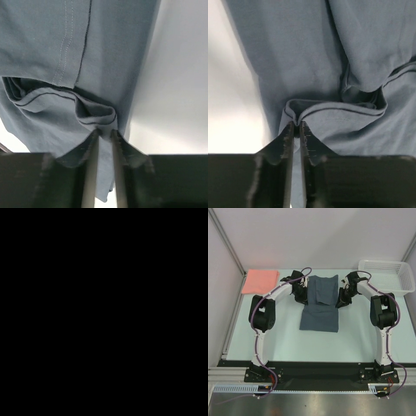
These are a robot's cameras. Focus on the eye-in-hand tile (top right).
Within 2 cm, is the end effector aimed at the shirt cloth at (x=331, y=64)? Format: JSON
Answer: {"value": false}
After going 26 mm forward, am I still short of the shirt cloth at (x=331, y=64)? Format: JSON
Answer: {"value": true}
